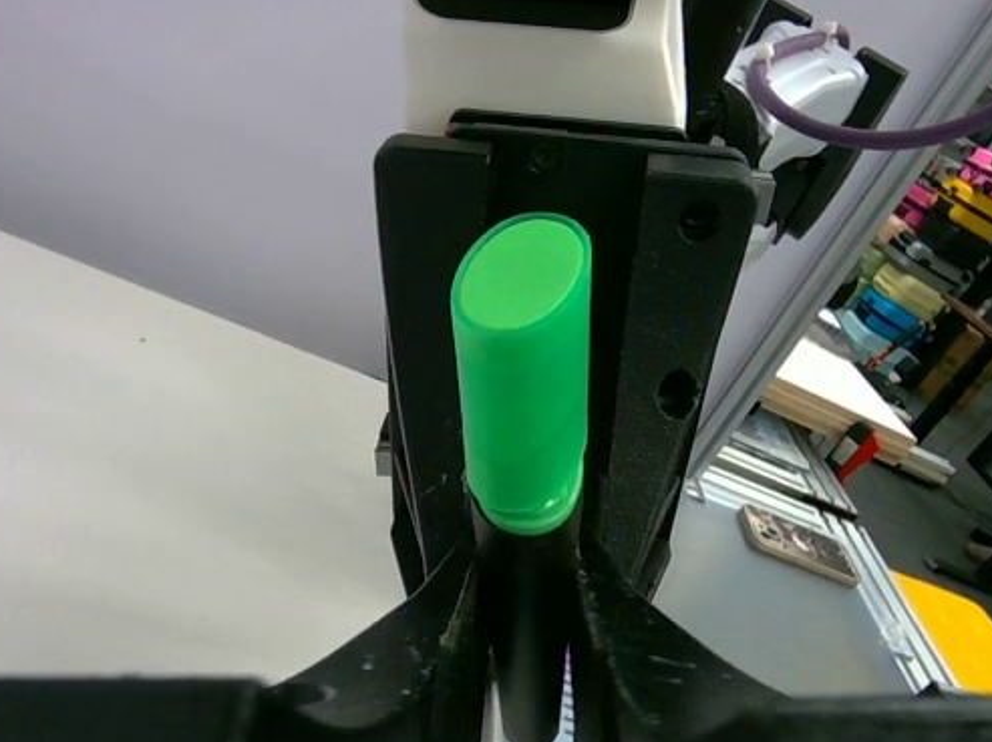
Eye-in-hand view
Is my hand nearer to the bright green cap located at (522, 375) or to the dark-bodied pen located at (524, 646)?
the dark-bodied pen

